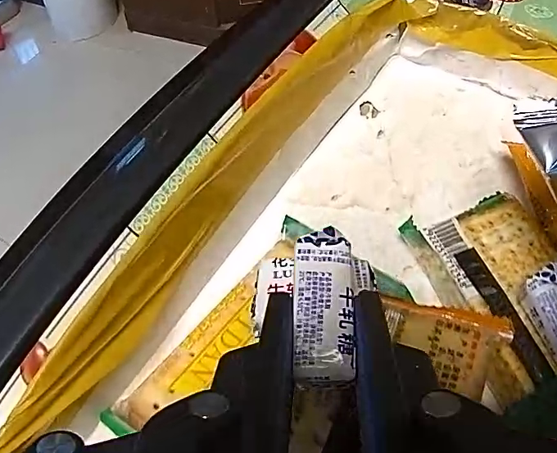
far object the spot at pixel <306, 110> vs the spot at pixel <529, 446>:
the spot at pixel <306, 110>
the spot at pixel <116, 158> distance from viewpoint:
9 inches
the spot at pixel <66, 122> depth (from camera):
56 inches
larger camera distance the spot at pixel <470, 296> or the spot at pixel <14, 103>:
the spot at pixel <14, 103>
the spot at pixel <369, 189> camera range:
9 inches
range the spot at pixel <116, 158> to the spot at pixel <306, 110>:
4 inches
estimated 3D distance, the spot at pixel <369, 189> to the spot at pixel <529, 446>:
6 inches
